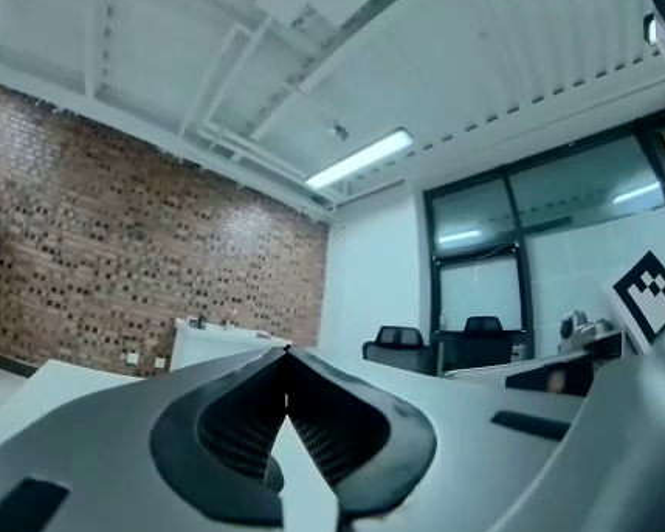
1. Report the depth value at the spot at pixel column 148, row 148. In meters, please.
1.68
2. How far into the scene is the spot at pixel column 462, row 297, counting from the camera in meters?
2.34
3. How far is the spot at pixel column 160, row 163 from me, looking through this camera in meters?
1.78
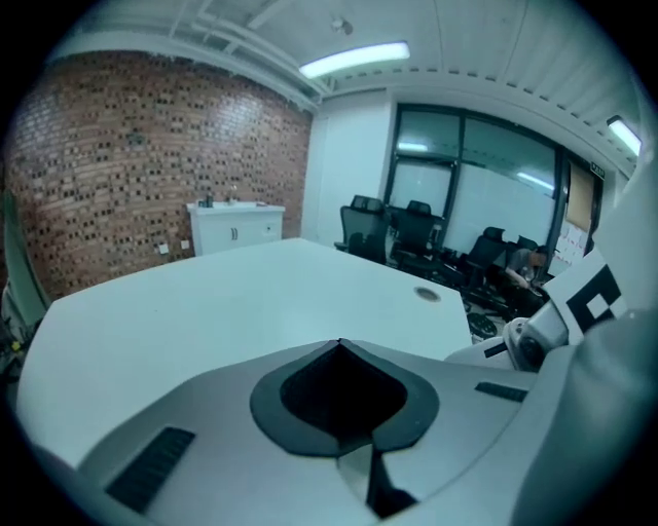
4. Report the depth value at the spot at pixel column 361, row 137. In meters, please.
1.81
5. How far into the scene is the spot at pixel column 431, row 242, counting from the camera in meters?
1.99
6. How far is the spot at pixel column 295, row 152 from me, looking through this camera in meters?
2.12
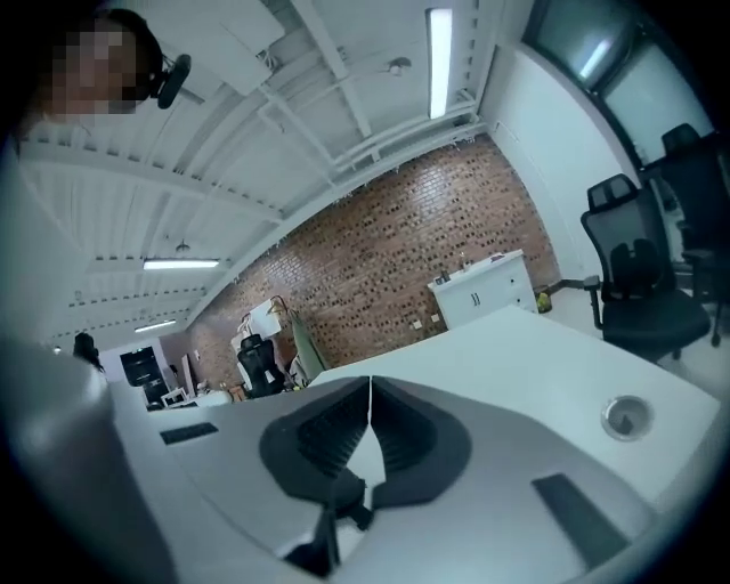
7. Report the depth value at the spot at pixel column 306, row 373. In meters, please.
2.00
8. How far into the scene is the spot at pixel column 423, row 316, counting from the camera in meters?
2.12
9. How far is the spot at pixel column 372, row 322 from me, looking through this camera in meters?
2.30
